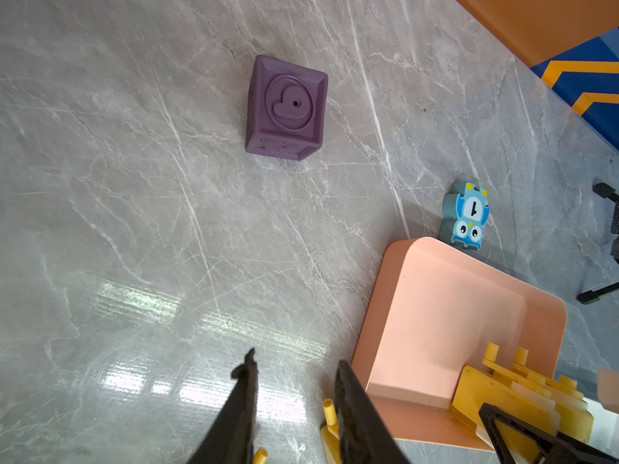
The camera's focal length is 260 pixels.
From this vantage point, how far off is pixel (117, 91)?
0.199 m
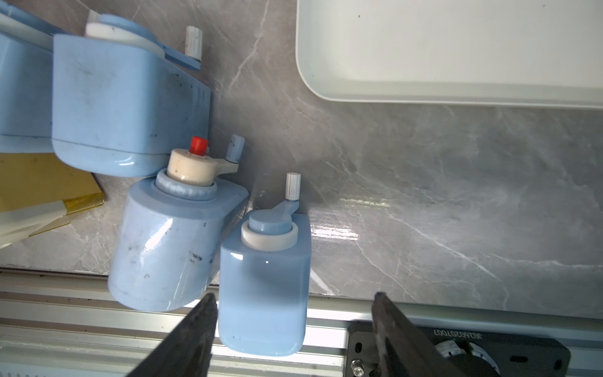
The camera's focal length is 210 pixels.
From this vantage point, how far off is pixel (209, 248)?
0.122 m
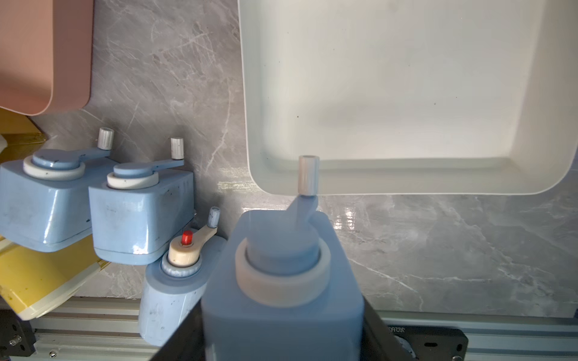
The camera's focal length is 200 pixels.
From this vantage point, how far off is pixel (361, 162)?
0.216 m
